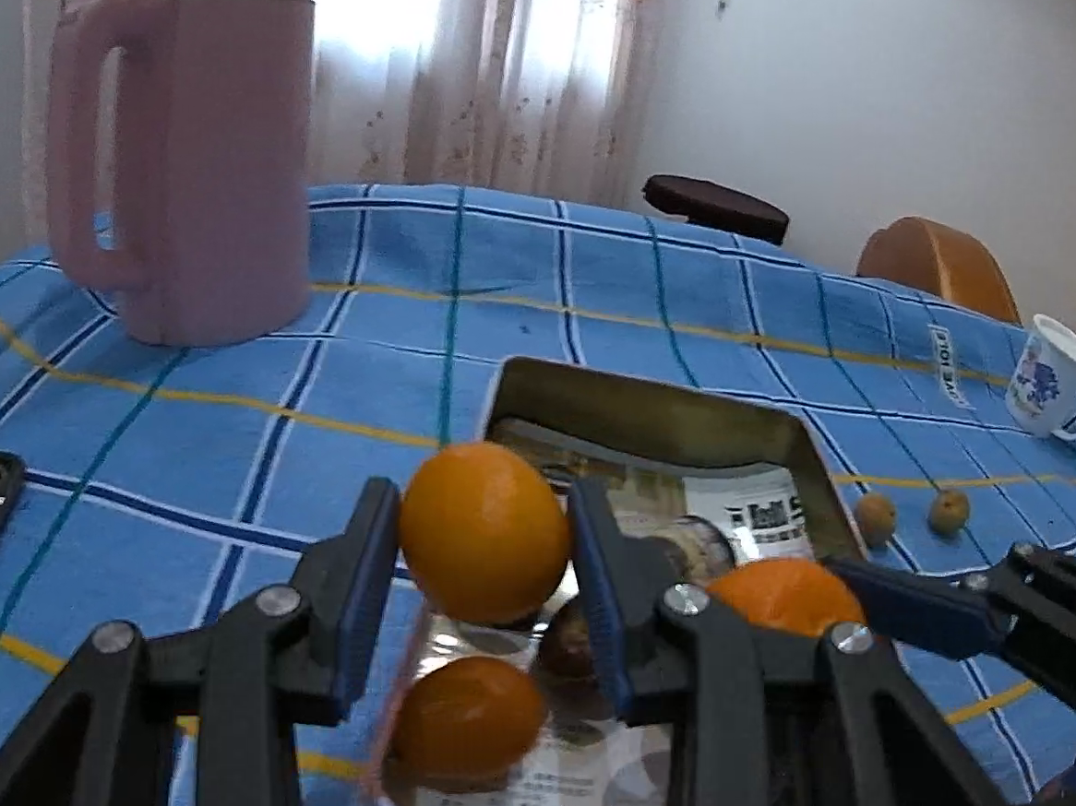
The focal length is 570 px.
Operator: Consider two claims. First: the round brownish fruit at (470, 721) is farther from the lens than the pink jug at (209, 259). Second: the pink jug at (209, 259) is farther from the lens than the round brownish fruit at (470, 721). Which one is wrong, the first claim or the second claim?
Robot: The first claim.
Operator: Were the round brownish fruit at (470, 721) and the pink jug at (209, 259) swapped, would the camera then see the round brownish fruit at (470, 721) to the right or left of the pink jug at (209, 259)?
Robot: Left.
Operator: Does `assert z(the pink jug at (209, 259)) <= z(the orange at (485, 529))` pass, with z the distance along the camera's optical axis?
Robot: No.
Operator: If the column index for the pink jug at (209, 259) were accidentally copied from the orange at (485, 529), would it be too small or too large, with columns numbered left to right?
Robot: Too large.
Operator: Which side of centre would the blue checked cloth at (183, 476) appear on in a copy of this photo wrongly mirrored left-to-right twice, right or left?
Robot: Left.
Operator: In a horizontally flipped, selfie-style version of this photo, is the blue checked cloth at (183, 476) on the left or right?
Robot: Right.
